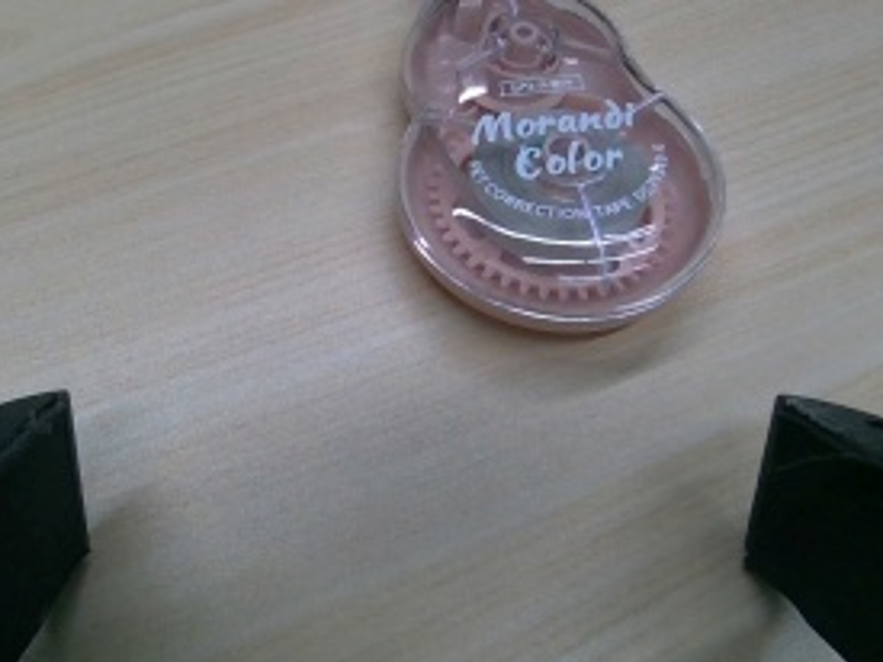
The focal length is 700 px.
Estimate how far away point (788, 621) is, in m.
0.092
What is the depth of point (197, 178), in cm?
12.6
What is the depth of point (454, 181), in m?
0.110
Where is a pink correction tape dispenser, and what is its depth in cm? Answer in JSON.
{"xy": [563, 187], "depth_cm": 10.3}
